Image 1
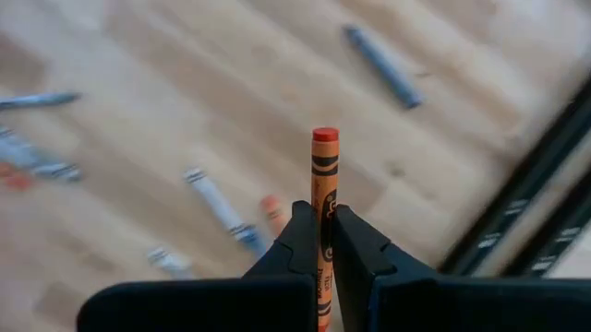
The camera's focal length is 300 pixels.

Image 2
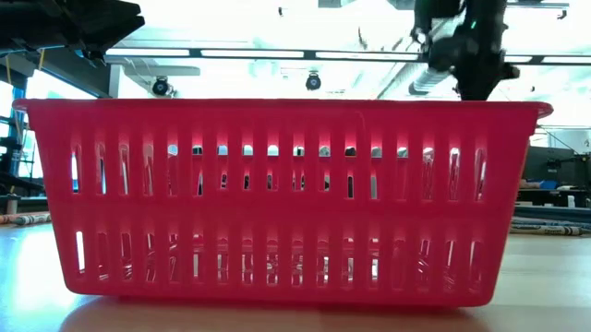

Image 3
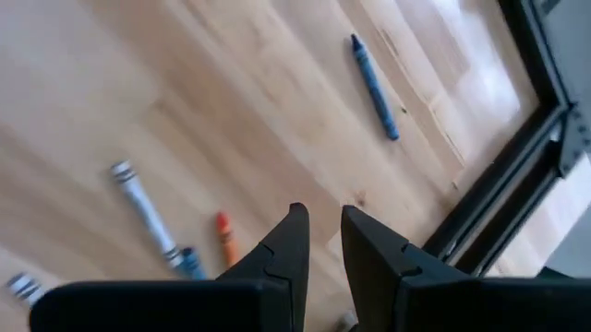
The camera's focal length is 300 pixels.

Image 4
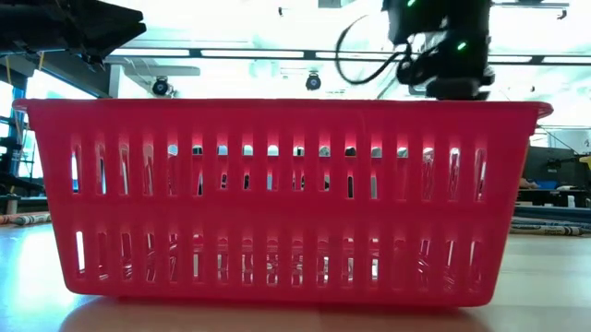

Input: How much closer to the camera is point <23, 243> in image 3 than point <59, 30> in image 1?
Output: 7.8 cm
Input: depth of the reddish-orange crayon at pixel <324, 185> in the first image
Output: 9.6 cm
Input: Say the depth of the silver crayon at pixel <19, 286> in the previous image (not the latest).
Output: 17.8 cm
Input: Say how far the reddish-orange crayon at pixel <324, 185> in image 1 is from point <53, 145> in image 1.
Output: 29.0 cm
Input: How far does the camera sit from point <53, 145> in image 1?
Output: 26.9 cm
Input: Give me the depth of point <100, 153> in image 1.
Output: 27.0 cm
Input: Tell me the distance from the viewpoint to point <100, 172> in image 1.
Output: 27.3 cm
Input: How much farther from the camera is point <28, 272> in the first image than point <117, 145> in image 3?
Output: 10.2 cm
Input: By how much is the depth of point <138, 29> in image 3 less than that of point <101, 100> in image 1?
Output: 8.4 cm
